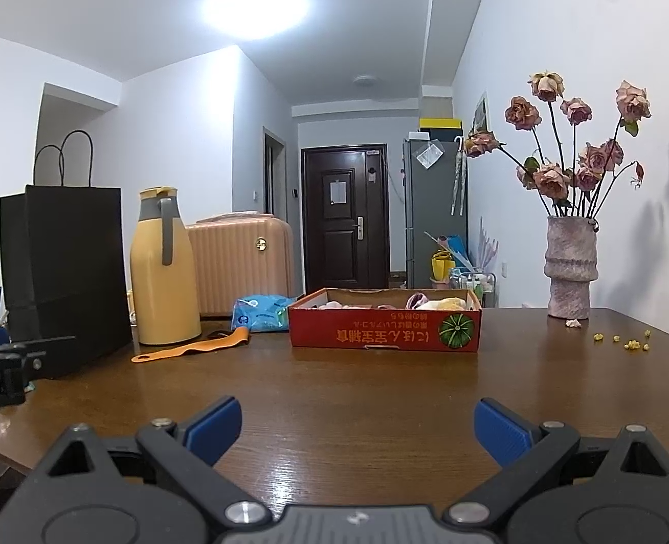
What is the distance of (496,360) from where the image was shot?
53.0cm

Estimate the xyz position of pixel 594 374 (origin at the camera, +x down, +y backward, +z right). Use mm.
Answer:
(137, -435, 368)

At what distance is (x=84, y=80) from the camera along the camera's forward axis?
2.643 m

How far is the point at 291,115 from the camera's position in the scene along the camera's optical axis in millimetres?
4783

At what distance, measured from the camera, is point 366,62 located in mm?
3490

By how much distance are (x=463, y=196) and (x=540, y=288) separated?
1.877 metres

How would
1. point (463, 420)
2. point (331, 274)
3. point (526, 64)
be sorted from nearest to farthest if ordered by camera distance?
point (463, 420)
point (526, 64)
point (331, 274)

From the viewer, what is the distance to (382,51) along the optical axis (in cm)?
321.7

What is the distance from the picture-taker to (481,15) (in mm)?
2017

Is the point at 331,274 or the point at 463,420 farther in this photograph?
the point at 331,274

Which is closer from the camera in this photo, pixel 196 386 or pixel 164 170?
pixel 196 386

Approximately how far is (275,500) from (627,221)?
1.006 m

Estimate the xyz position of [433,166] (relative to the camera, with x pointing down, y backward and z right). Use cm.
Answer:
(-95.4, -321.8, 86.6)

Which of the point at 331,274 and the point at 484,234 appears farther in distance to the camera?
the point at 331,274

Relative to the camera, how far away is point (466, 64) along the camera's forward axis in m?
2.705

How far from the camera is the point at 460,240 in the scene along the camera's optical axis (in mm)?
3104

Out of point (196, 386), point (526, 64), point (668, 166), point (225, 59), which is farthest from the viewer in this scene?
point (225, 59)

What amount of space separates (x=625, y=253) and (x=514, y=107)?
50.1 cm

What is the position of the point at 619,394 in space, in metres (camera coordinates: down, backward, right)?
(0.145, -0.360, 0.357)

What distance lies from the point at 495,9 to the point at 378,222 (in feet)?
11.403

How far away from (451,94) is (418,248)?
70.69 inches

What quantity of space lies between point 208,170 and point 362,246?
254.9 centimetres

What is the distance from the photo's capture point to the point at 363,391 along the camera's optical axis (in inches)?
17.90
